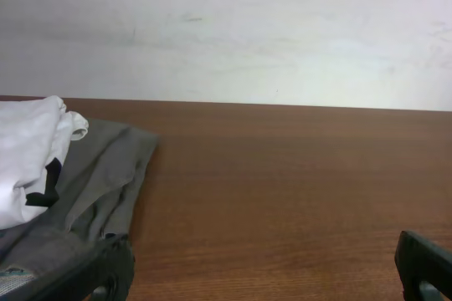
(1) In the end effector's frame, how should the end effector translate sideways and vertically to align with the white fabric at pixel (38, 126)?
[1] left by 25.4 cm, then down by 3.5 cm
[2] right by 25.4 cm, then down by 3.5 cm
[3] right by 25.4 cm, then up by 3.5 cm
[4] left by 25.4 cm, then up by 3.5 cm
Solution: [1] left by 25.4 cm, then down by 3.5 cm
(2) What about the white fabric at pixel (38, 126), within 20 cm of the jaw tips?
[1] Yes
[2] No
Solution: [2] No
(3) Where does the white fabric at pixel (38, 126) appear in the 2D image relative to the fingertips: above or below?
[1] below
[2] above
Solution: [2] above
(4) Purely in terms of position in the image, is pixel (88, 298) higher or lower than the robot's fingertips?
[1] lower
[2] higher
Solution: [1] lower
